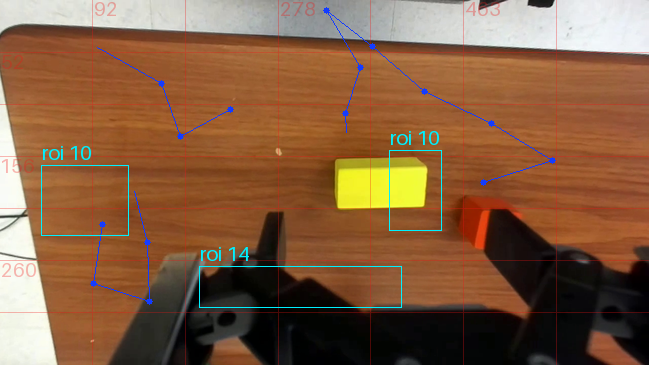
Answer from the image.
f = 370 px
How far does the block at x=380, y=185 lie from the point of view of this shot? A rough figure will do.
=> That's 25 cm.
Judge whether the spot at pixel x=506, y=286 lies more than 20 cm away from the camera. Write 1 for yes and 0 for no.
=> 1
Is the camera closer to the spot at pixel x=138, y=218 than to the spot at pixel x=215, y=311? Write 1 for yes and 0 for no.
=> 0
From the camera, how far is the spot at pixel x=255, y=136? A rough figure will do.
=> Somewhere near 27 cm.
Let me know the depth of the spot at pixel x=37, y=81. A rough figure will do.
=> Maybe 25 cm.
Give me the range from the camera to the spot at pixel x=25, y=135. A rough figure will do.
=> Around 26 cm.
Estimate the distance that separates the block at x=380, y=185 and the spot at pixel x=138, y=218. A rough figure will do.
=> Close to 18 cm.
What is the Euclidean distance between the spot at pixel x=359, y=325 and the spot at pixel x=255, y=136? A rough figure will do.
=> I'd say 21 cm.
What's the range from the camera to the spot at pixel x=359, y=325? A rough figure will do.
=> Close to 8 cm.
